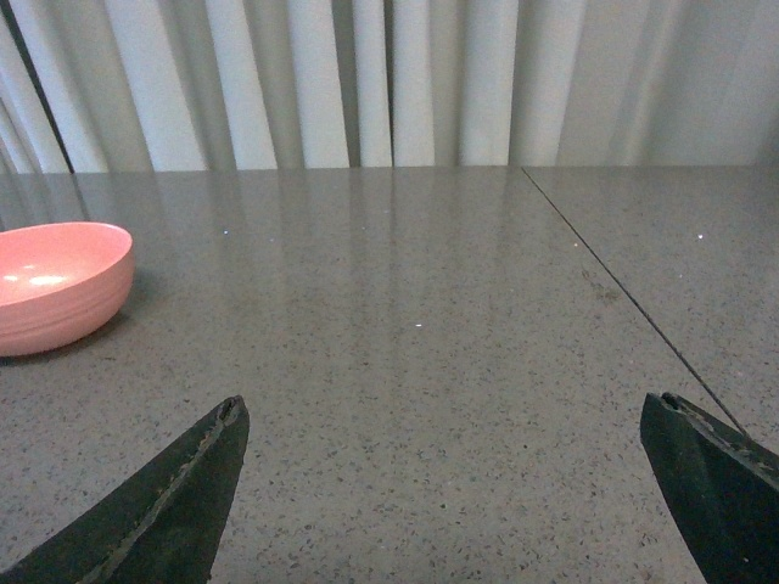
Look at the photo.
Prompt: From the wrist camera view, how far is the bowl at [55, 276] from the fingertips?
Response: ~0.393 m

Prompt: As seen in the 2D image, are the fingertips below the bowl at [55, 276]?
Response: yes

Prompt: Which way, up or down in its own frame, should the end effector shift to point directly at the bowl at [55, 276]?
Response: down

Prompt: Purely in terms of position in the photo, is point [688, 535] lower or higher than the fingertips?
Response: lower

